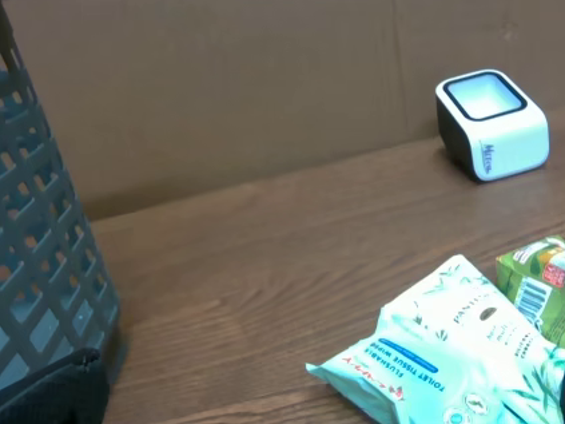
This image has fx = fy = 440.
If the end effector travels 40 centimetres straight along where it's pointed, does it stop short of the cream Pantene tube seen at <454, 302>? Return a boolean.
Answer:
False
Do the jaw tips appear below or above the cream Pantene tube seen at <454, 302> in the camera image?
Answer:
In the camera image, the jaw tips are below the cream Pantene tube seen at <454, 302>.
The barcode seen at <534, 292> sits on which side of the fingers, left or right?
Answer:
Confirmed: right.
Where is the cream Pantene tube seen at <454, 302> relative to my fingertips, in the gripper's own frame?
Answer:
Go 8.7 centimetres to the right, 10.8 centimetres down and 16.8 centimetres forward.
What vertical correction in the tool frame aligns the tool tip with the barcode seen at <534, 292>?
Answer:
The TCP, moving up or down in the gripper's own frame to center on the barcode seen at <534, 292>, needs to go 9.7 centimetres down.
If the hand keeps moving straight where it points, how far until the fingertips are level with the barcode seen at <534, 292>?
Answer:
16.6 centimetres more.
